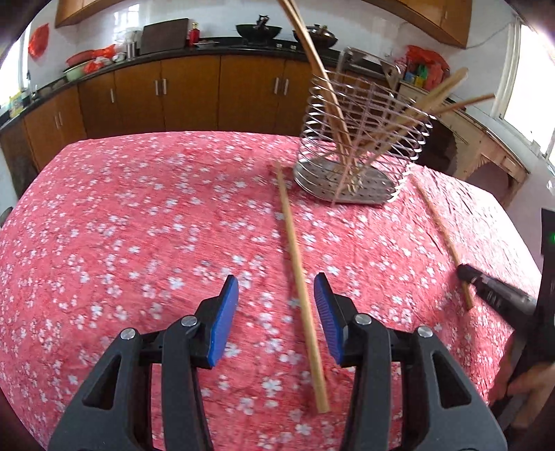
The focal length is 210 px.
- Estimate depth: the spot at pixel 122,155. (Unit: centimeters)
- Looks like 25.0 centimeters.
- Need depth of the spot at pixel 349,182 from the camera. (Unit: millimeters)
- 230 millimeters or so.
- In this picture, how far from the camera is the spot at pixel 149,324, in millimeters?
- Around 118 millimeters.
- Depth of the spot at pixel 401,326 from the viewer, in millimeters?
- 141 millimeters from the camera.
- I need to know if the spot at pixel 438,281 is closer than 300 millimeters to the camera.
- yep
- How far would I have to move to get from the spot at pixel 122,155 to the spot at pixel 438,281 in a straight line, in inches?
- roughly 17.6 inches
